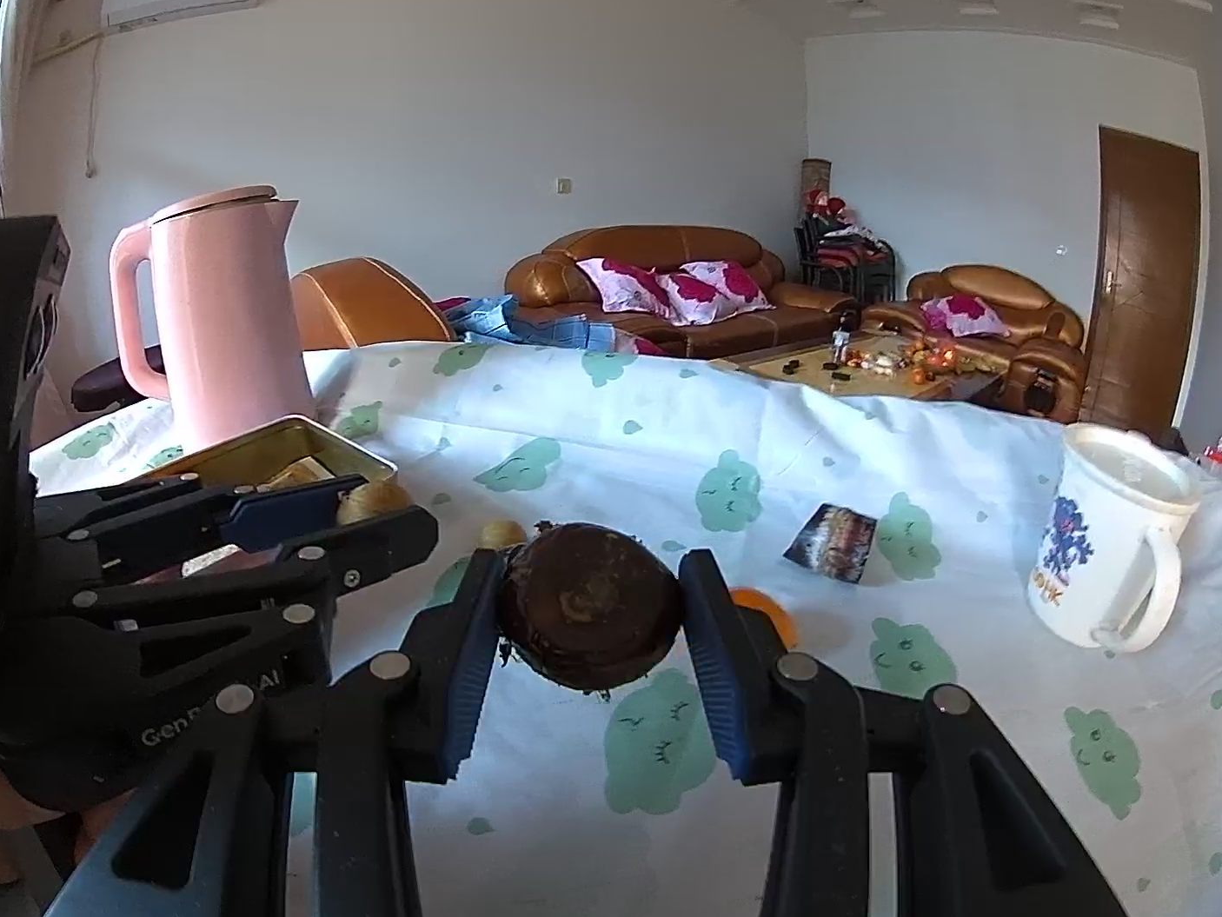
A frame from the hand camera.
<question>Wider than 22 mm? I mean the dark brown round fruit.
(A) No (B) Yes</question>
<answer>(B)</answer>
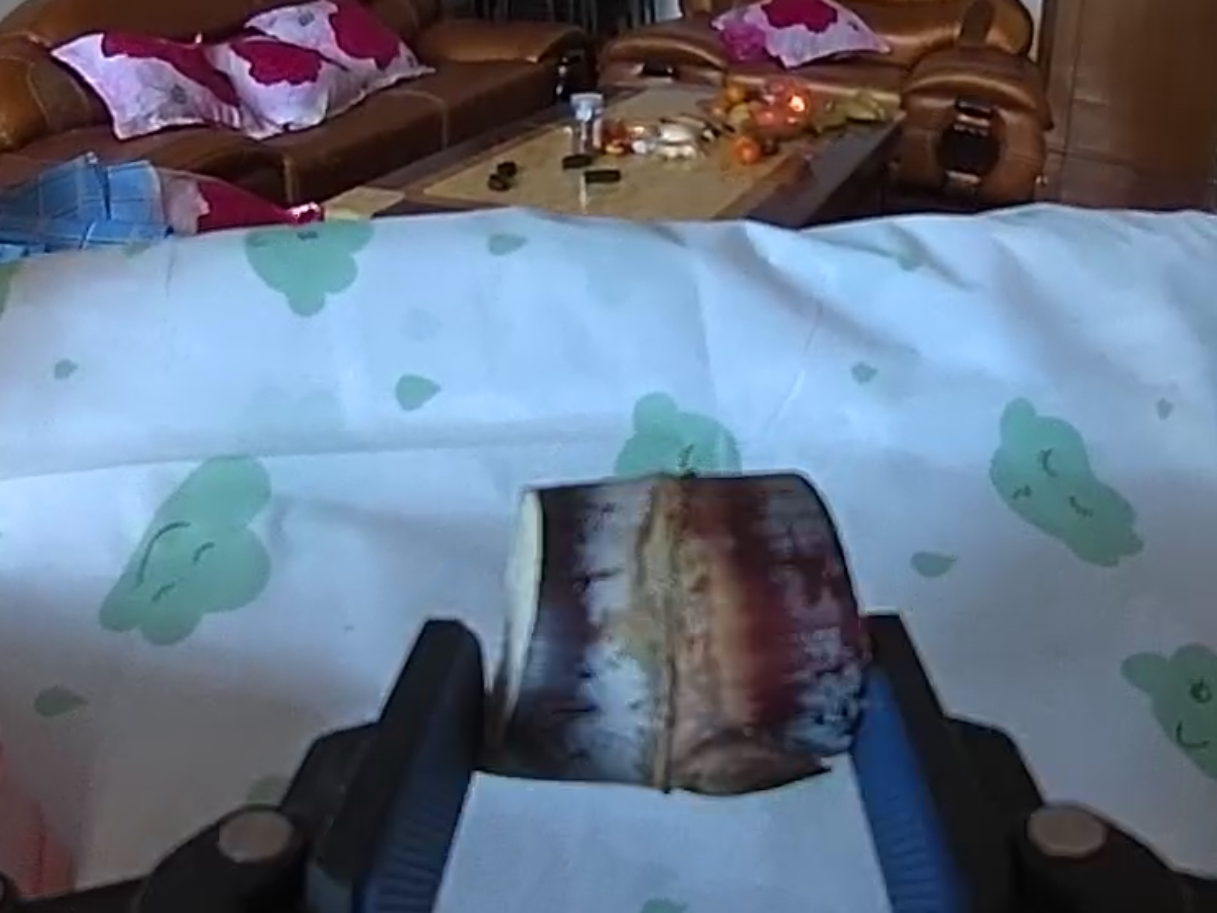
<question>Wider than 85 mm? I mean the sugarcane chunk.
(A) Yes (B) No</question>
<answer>(B)</answer>
